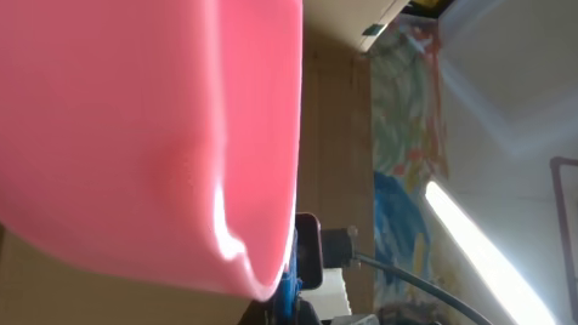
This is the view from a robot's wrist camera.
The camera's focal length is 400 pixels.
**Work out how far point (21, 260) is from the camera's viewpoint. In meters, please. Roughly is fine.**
0.77 meters

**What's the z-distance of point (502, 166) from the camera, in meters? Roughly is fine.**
2.39 meters

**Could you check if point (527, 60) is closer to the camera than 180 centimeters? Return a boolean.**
false

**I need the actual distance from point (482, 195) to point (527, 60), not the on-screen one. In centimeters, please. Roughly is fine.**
83 centimeters

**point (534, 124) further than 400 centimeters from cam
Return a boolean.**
false

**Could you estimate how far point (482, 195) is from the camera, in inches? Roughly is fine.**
98 inches

